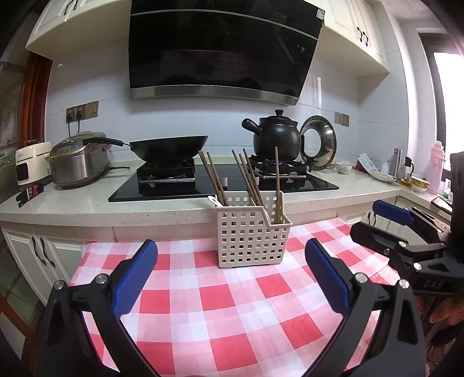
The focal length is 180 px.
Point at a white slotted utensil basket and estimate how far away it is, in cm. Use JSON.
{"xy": [250, 238], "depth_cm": 33.7}
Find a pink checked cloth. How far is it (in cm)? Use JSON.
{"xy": [202, 318], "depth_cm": 23.3}
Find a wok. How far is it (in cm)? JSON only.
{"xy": [170, 149], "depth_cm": 54.5}
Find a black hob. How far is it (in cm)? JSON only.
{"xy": [131, 191], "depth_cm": 48.7}
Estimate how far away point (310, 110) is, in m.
1.04
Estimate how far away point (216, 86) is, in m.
0.77
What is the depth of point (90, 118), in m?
0.72
